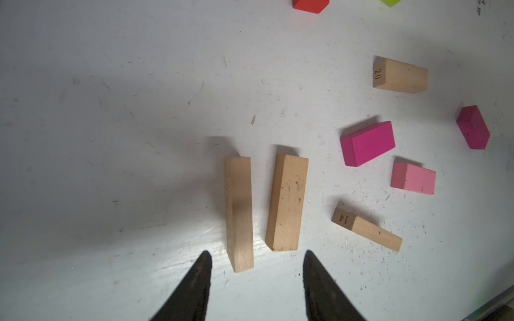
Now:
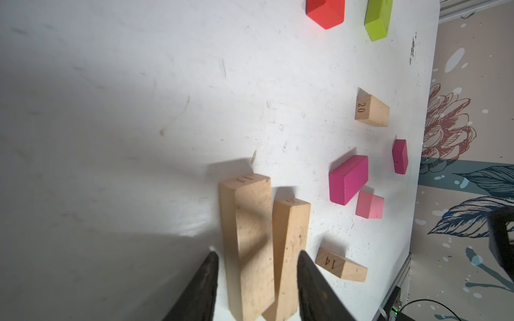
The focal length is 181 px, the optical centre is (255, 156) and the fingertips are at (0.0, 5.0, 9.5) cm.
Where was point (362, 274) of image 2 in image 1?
[390, 240]
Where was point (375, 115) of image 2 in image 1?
[397, 78]
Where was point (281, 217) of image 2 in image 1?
[279, 165]
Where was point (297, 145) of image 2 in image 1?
[296, 112]
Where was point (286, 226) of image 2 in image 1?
[281, 170]
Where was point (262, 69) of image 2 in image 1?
[255, 57]
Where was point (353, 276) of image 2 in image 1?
[373, 237]
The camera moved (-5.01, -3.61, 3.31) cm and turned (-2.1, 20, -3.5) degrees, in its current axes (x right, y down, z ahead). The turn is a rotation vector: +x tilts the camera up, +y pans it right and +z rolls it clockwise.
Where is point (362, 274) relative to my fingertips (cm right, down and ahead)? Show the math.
In image 1: (390, 240)
Lens distortion: small
With the camera's turn undone = (390, 240) rotated by (2.1, -20, 3.5) degrees = (304, 224)
Disparity in x = 304 − 362 = -58 px
Pixels from centre = 304 − 255 = 49 px
Depth = (focal length × move right − pixels from centre × move ahead) ÷ disparity = (181 × (-5.01) − 49 × 3.31) ÷ (-58) = (-906.81 − 162.19) ÷ (-58) = -1069 ÷ (-58) = 18.4 cm
Right of the camera ≈ 10.9 cm
Down from the camera ≈ 11.2 cm
Offset = (right, down, depth) − fingertips = (10.9, 11.2, 18.4) − (0.0, 5.0, 9.5) = (10.9, 6.2, 8.9) cm
Between the fingers? no
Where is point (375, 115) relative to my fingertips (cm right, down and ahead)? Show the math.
In image 1: (397, 78)
Lens distortion: small
With the camera's turn undone = (397, 78) rotated by (2.1, -20, 3.5) degrees = (319, 90)
Disparity in x = 319 − 375 = -56 px
Pixels from centre = 319 − 255 = 64 px
Depth = (focal length × move right − pixels from centre × move ahead) ÷ disparity = (181 × (-5.01) − 64 × 3.31) ÷ (-56) = (-906.81 − 211.84) ÷ (-56) = -1118.65 ÷ (-56) = 20.0 cm
Right of the camera ≈ 13.3 cm
Down from the camera ≈ -4.3 cm
Offset = (right, down, depth) − fingertips = (13.3, -4.3, 20.0) − (0.0, 5.0, 9.5) = (13.3, -9.3, 10.5) cm
Between the fingers? no
